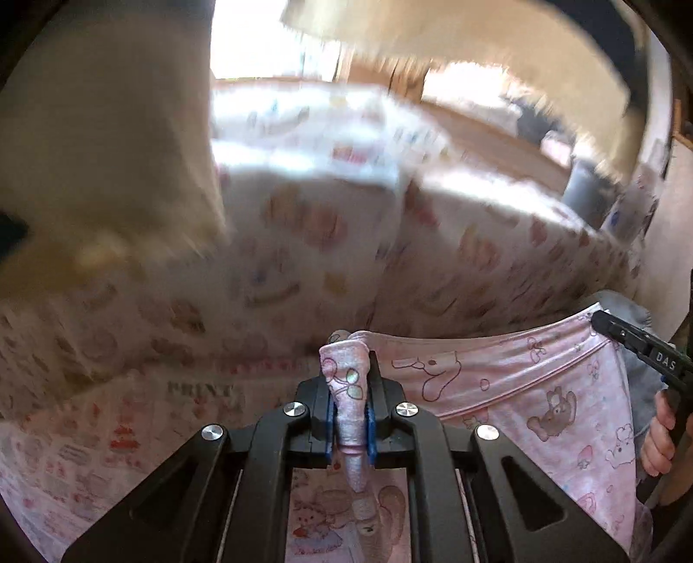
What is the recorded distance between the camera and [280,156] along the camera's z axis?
128mm

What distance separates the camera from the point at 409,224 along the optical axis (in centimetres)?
14.9

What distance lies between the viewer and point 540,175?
1.002 feet

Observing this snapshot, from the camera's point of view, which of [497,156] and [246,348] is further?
[497,156]

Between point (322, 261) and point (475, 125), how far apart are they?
292 millimetres

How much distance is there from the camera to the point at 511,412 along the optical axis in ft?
0.497

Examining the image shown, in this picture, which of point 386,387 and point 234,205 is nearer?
point 386,387

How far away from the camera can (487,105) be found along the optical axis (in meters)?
0.388

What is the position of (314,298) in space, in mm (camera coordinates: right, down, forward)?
(-20, 6, 173)

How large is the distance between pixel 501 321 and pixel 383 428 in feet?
0.859

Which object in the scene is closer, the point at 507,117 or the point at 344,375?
the point at 344,375

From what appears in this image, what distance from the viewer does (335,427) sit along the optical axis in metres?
0.083

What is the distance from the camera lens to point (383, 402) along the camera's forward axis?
0.083 metres

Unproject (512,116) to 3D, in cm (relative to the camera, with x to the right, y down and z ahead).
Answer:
(36.9, -38.2, 40.9)

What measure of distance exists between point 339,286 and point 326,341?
0.185 feet

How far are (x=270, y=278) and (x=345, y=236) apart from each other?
0.051 metres

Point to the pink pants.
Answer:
(510,389)

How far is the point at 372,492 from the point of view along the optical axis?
0.110 metres
